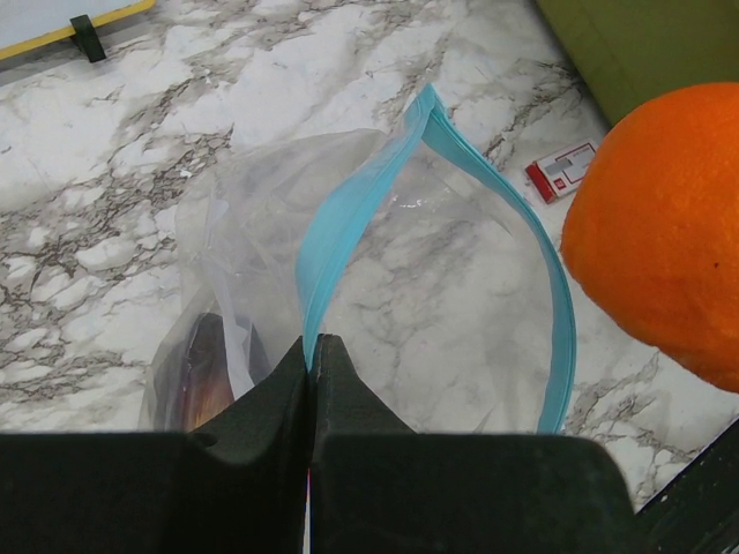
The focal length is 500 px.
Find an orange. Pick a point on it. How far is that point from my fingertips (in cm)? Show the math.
Where the fingertips would meet: at (315, 345), depth: about 14.9 cm
Orange: at (708, 231), depth: about 9.0 cm
Forward = object depth - fingertip depth = 9.0 - 14.9 = -5.9 cm
Right of the fingertips: about 7.4 cm
Down from the fingertips: about -2.8 cm
Straight-line distance = sqrt(forward^2 + right^2 + down^2) = sqrt((-5.9)^2 + 7.4^2 + (-2.8)^2) = 9.9 cm
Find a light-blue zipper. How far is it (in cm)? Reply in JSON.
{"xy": [356, 219], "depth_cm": 12.4}
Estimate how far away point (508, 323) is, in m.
0.40
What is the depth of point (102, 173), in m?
0.37
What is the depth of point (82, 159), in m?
0.37
